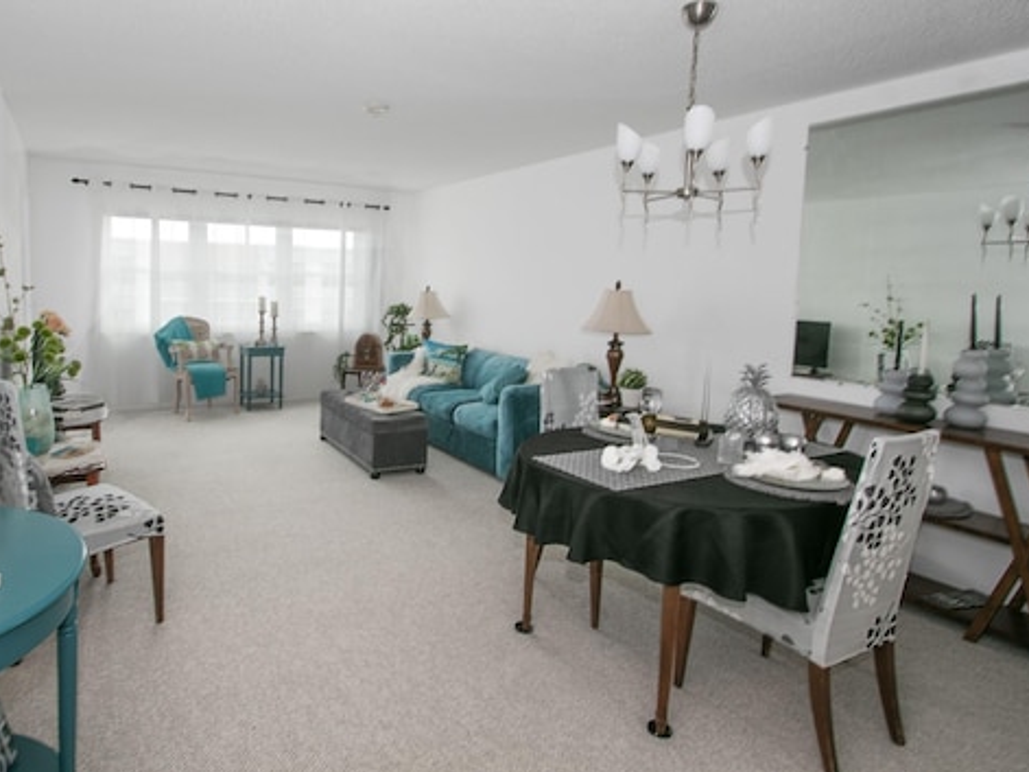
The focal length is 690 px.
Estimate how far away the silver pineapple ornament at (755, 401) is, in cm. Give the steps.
Edge pixels: (751, 364), (751, 438)
Actual span ≈ 26.9 cm
Span in the image = 438 - 364 = 74 px
Depth = focal length · actual span / span in the image = 690 · 26.9 / 74 = 250.8 cm
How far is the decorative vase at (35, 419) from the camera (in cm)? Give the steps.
Edge pixels: (32, 384), (43, 454)
Actual span ≈ 30.3 cm
Span in the image = √((43 - 32)² + (454 - 384)²) = 71 px
Depth = focal length · actual span / span in the image = 690 · 30.3 / 71 = 294.5 cm
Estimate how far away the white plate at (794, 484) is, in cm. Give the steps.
Edge pixels: (749, 478), (850, 481)
Actual span ≈ 30.0 cm
Span in the image = √((850 - 749)² + (481 - 478)²) = 101 px
Depth = focal length · actual span / span in the image = 690 · 30.0 / 101 = 205.0 cm
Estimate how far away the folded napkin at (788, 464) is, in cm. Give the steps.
Edge pixels: (732, 465), (845, 473)
Actual span ≈ 35.0 cm
Span in the image = √((845 - 732)² + (473 - 465)²) = 113 px
Depth = focal length · actual span / span in the image = 690 · 35.0 / 113 = 213.7 cm
